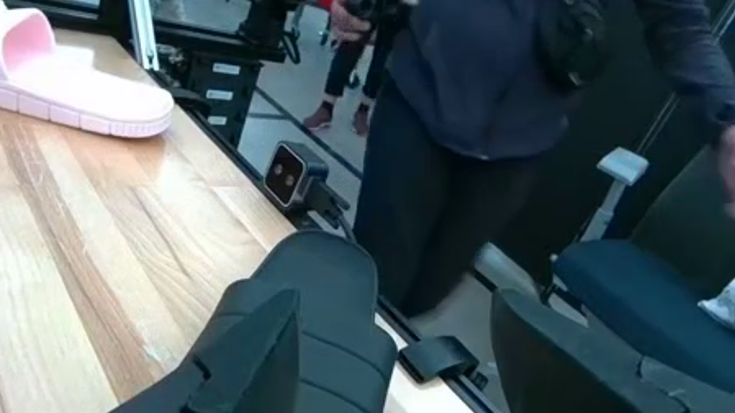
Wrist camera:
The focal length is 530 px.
The camera is separated from the spot at <87, 72> by 48.8 cm.
Looking at the spot at <671, 343> and the spot at <41, 7>, what sits nearer the lens is the spot at <41, 7>.
The camera's distance to the spot at <184, 351> comes out to 28.4 cm.
The spot at <311, 397> lies at a distance from the spot at <184, 351> of about 9.8 cm.
Seen from the camera, the spot at <277, 349> lies at a depth of 8.0 cm.
Looking at the spot at <613, 287> and the spot at <311, 397>, the one further back is the spot at <613, 287>.
